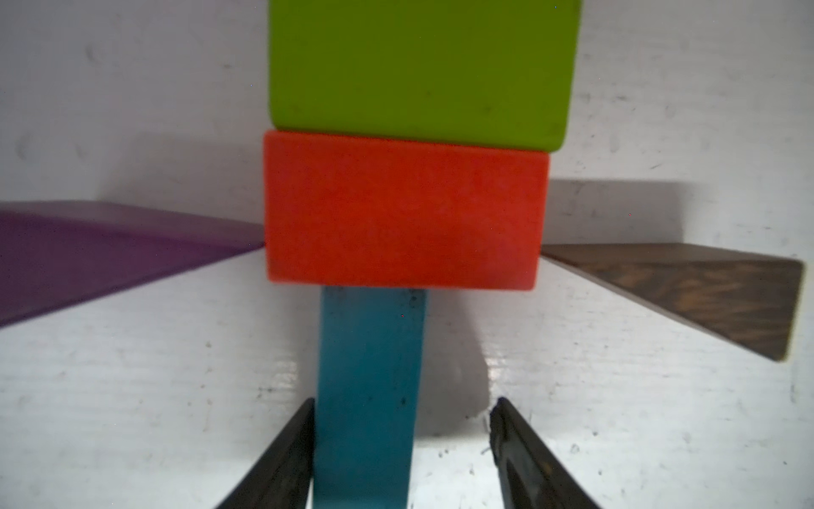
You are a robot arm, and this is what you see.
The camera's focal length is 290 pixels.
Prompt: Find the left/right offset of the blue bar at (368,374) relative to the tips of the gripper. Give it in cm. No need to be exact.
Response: left: 1

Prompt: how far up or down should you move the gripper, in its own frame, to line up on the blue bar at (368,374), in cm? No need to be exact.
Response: up: 2

